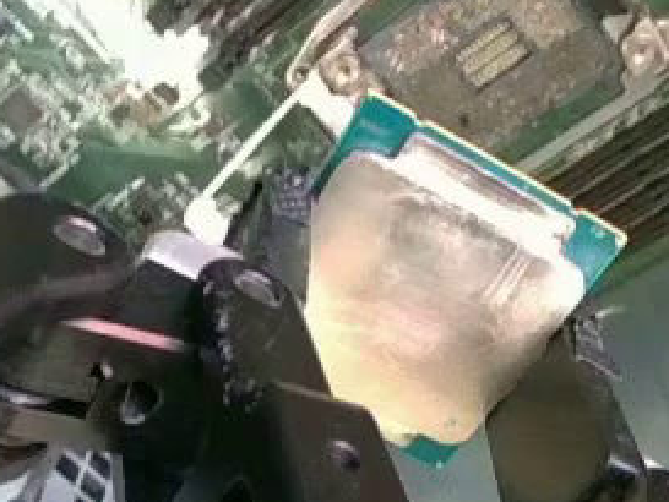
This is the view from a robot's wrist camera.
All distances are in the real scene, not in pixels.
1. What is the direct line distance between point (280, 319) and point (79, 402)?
0.9 in
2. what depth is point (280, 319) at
4.3 in
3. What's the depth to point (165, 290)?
4.5 in
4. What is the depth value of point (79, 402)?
4.1 in
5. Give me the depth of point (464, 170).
5.5 in
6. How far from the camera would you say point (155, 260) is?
4.7 in
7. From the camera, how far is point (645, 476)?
4.7 in
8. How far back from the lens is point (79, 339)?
4.0 in
